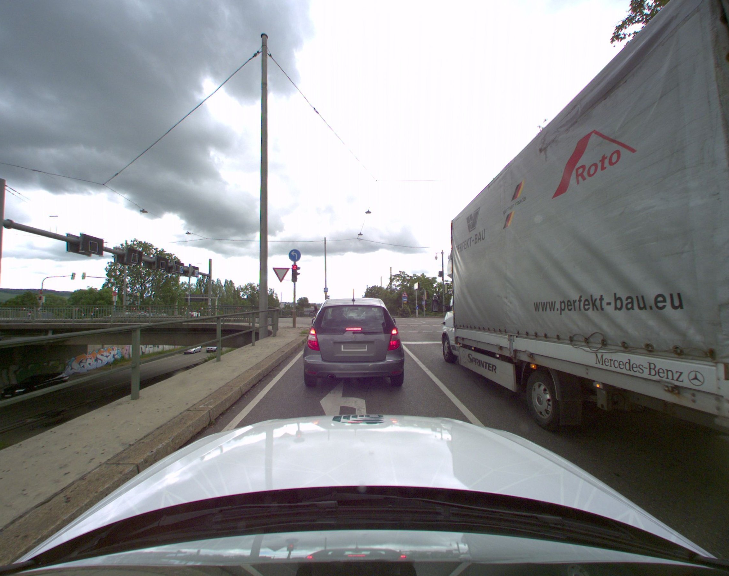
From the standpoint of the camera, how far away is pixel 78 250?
2142cm

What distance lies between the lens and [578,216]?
2817mm

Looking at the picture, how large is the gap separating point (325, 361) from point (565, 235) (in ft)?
12.2

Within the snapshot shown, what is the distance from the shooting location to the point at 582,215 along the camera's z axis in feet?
9.14

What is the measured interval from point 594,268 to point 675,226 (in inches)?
28.7

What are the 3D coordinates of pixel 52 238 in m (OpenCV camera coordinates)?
(-19.87, -3.09, 19.20)

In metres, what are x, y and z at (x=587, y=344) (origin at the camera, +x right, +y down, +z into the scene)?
(1.89, 0.48, 2.70)

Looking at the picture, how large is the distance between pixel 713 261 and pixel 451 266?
17.1 ft

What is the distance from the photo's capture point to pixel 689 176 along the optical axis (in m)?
1.89

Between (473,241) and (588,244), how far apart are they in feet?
8.15

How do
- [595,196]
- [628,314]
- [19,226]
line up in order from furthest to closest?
[19,226], [595,196], [628,314]

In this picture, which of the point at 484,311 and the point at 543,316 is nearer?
the point at 543,316

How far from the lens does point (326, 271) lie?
46.6 m

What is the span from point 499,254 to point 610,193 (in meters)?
1.87

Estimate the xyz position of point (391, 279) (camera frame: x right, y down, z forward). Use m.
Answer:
(6.29, -1.72, 73.77)

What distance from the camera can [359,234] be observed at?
33.4 meters

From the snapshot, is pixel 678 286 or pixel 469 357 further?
pixel 469 357

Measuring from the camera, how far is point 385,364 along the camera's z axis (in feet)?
16.7

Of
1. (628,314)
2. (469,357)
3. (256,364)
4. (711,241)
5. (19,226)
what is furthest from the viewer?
(19,226)

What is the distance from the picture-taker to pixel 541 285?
3.40 meters

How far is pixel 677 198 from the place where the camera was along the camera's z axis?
1.96 metres

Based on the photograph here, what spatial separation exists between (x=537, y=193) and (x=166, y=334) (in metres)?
20.1

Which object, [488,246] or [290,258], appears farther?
[290,258]
